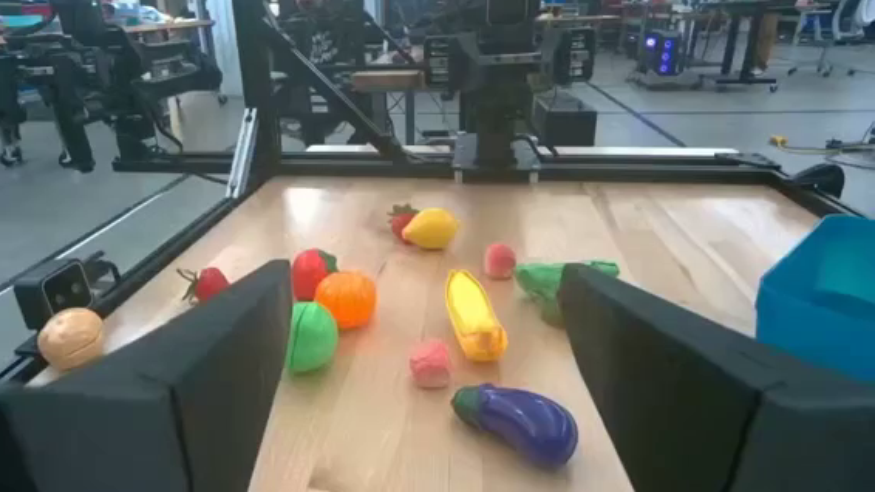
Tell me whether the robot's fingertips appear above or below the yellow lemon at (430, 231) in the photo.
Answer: below
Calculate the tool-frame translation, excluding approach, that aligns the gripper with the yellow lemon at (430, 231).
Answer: right: 42mm and down: 148mm
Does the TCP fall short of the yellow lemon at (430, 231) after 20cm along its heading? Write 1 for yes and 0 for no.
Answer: 1
